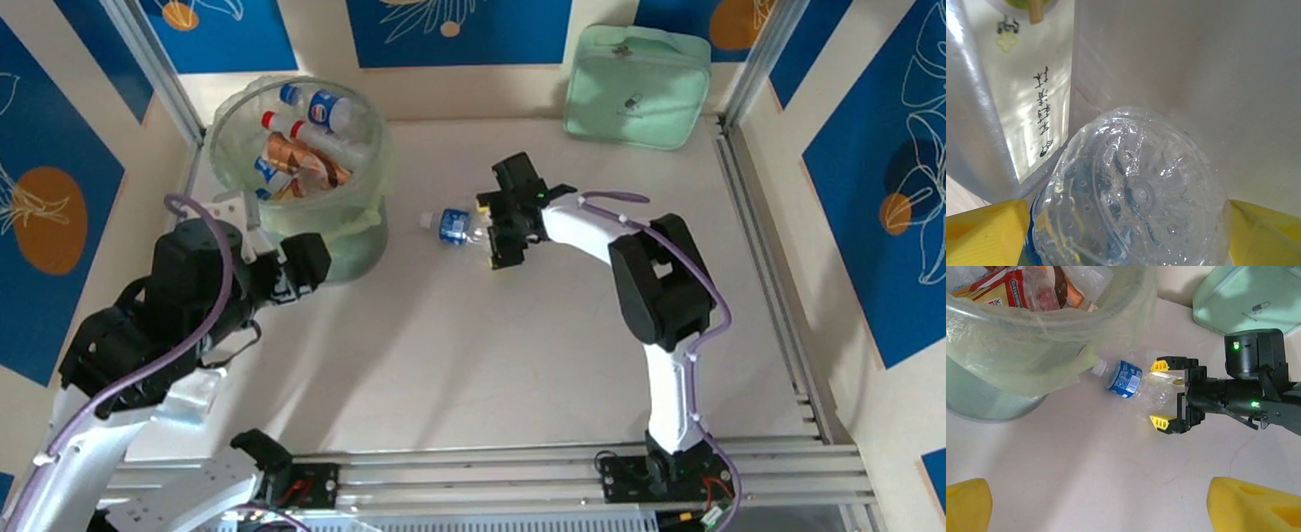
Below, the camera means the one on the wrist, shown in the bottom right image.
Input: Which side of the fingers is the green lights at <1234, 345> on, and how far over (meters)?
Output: 0.191 meters to the right.
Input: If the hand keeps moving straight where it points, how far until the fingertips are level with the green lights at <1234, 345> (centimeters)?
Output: 29.6 centimeters.
